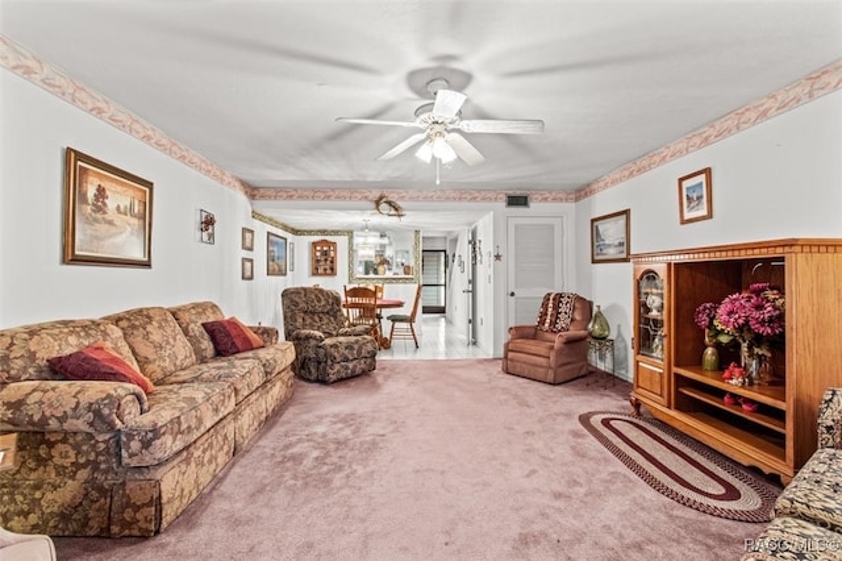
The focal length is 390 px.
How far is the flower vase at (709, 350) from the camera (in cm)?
275.8
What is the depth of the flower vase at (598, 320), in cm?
431.2
